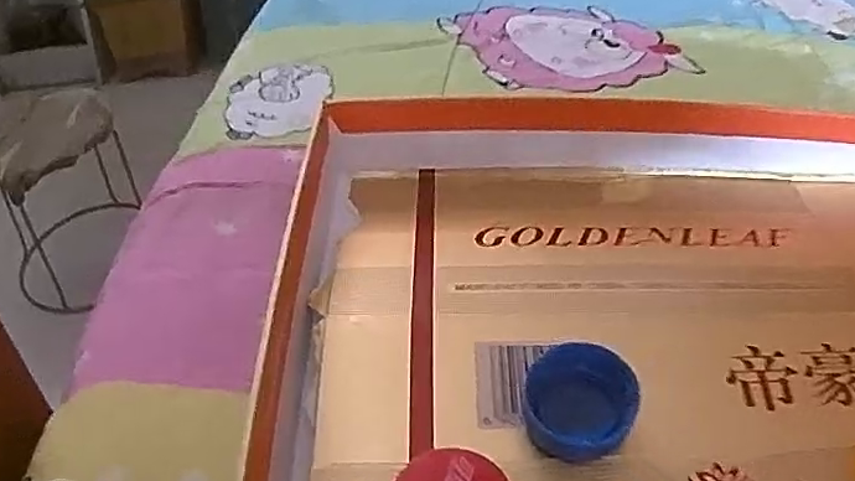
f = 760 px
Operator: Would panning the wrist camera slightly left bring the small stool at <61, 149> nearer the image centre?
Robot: Yes.
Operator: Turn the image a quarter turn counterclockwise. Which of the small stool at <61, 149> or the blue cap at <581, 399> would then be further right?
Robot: The blue cap.
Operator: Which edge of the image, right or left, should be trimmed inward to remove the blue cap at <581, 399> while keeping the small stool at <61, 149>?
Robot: Right.
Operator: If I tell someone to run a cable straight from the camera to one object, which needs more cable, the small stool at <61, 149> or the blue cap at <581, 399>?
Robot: The small stool.
